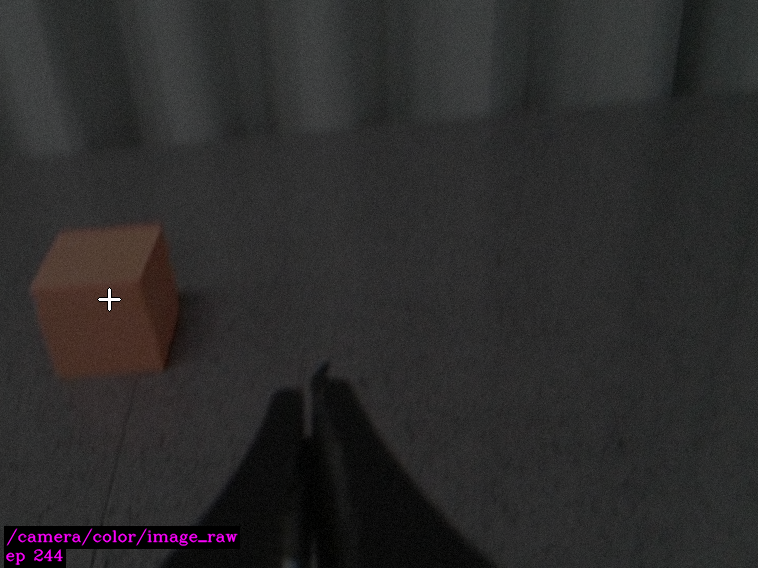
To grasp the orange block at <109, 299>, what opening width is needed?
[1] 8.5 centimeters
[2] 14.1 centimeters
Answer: [1]
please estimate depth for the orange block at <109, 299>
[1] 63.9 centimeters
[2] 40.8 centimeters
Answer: [2]
